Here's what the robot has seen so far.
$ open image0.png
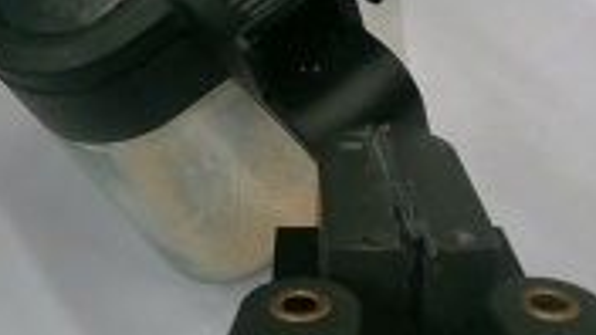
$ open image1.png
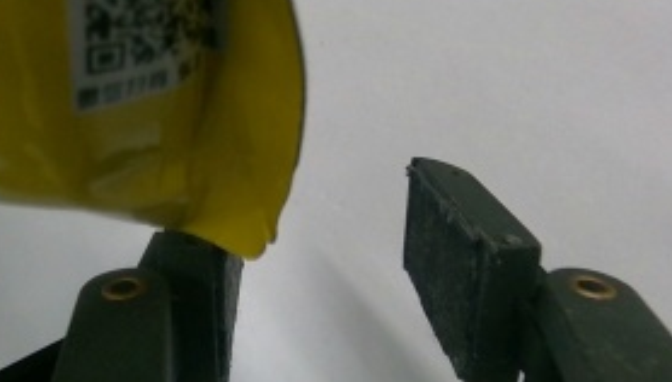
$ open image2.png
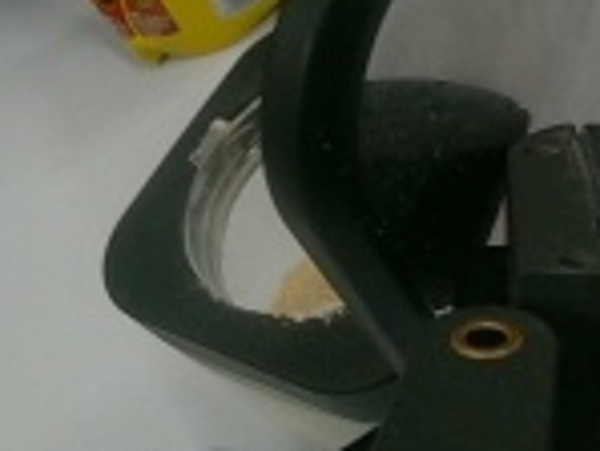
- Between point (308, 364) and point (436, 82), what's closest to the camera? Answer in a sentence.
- It's point (436, 82).
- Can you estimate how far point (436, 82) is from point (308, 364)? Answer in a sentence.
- That's roughly 5.0 cm.
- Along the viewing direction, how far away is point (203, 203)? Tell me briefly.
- Somewhere near 17.6 cm.
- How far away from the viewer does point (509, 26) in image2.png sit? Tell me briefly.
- Maybe 10.2 cm.
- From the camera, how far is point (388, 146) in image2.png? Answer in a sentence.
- I'd estimate 8.7 cm.
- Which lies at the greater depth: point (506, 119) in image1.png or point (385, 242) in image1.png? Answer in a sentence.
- Point (506, 119) in image1.png is deeper.
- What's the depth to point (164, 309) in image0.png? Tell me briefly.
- Around 17.6 cm.
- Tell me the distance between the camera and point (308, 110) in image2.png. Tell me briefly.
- About 7.9 cm from the camera.
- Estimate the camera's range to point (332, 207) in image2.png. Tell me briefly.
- Looks like 8.4 cm.
